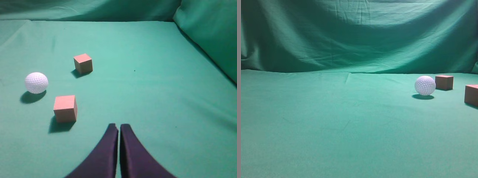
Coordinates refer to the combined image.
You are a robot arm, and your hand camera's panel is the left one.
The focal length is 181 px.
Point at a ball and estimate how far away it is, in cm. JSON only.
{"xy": [36, 82], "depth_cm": 32.6}
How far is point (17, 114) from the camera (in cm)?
31.1
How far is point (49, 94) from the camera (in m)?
0.352
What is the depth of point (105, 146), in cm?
8.5
